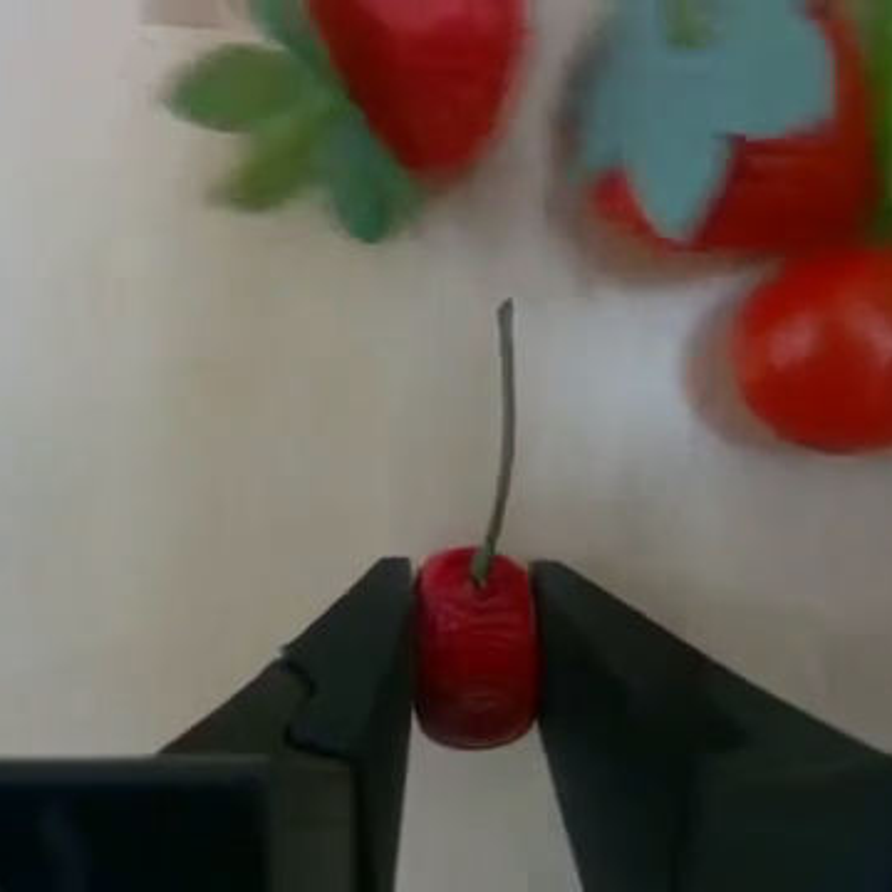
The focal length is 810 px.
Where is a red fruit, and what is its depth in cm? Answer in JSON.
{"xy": [474, 618], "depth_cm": 9.6}
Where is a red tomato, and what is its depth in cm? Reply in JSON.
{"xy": [853, 335], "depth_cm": 8.9}
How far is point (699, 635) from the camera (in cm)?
11.1
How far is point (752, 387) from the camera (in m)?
0.097
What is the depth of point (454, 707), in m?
0.095
